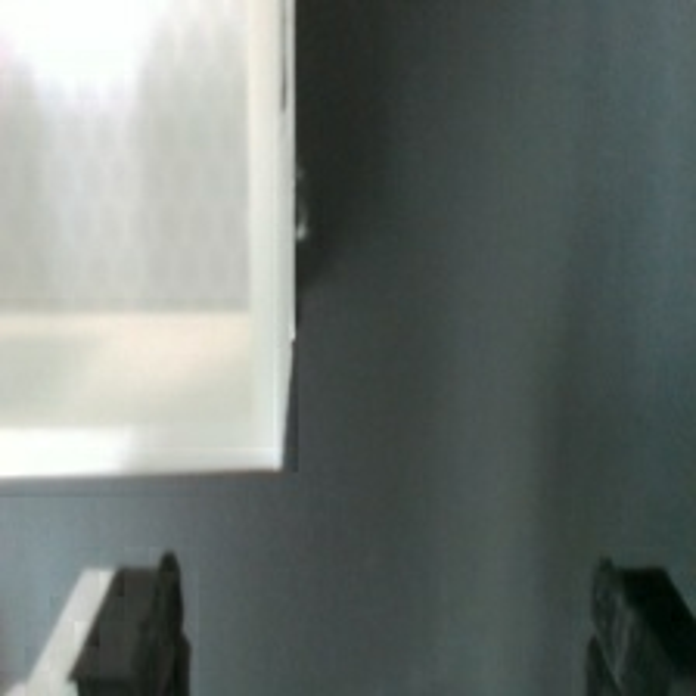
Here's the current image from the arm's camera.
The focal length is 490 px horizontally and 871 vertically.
Judging by depth only, is the spot at x=38, y=504 nearer to the viewer than the spot at x=197, y=349?
(A) No
(B) Yes
(A) No

Give me the range from the camera to the spot at x=523, y=660.
(A) 146 millimeters
(B) 90 millimeters
(C) 56 millimeters
(A) 146 millimeters

Could you estimate how far the spot at x=219, y=632 is from the camera?
(A) 88 millimeters
(B) 57 millimeters
(C) 137 millimeters
(C) 137 millimeters

Could you estimate how far the spot at x=399, y=629 is from the camera?
(A) 141 millimeters
(B) 536 millimeters
(C) 275 millimeters
(A) 141 millimeters

Estimate the distance from the camera to the spot at x=225, y=172.
(A) 34 millimeters
(B) 63 millimeters
(C) 114 millimeters
(C) 114 millimeters

is the camera less than 70 millimeters away from the spot at x=470, y=321
(A) Yes
(B) No
(B) No

